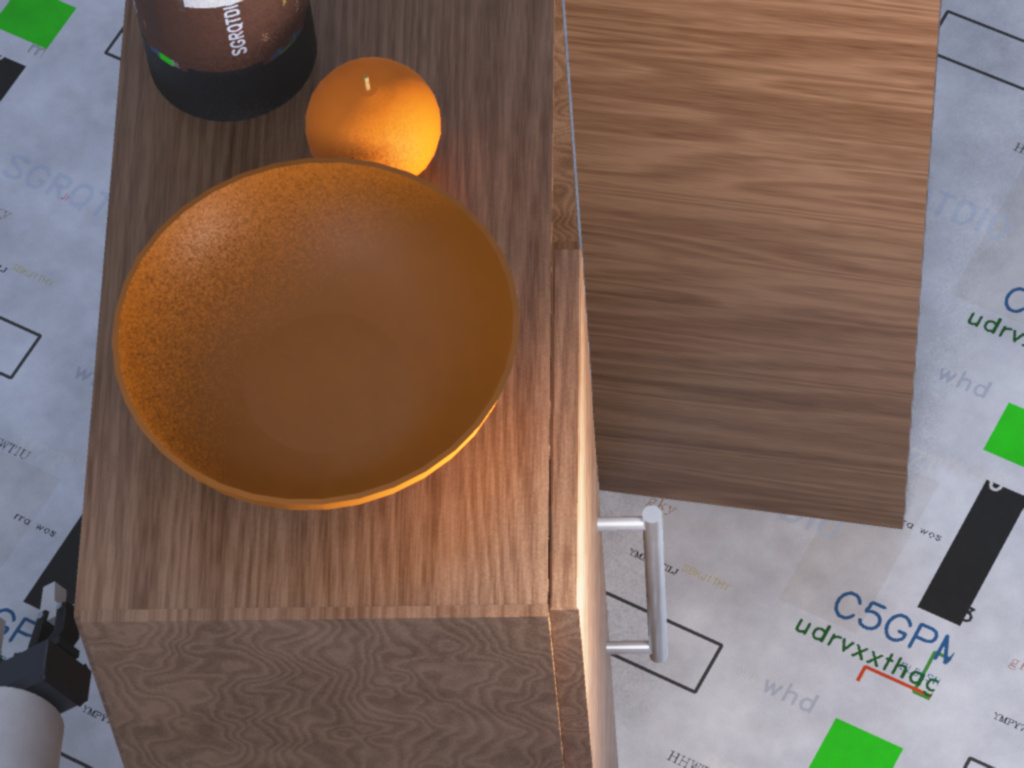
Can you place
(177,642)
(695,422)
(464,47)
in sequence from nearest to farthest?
(177,642) → (464,47) → (695,422)

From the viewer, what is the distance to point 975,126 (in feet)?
8.70

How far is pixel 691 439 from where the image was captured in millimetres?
2436

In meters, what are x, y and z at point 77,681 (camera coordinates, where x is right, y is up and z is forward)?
(-0.252, -0.172, 2.185)

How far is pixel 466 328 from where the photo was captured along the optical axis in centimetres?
184.0

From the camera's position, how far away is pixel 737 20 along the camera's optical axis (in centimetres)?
203.8

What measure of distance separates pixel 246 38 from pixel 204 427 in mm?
201

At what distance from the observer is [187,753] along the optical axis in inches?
75.33

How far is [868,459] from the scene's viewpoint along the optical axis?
2.42 m

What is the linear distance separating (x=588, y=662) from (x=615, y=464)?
59.6 cm

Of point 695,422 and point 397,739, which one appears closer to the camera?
point 397,739

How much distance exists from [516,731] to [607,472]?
62.1 cm

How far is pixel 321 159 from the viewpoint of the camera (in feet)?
6.08

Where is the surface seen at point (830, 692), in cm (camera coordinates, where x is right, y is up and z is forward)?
(20.5, -19.9, 243.3)

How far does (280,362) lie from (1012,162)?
3.018 ft

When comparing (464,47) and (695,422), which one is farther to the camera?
(695,422)

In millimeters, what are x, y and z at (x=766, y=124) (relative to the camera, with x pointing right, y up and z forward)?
(143, 146, 2117)

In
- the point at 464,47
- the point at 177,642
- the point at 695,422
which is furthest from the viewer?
the point at 695,422

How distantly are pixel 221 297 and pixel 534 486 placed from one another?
18.6 cm

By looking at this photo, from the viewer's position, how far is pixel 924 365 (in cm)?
255.5

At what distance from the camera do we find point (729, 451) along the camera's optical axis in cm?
244.0

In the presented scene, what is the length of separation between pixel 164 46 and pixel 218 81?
0.03 meters
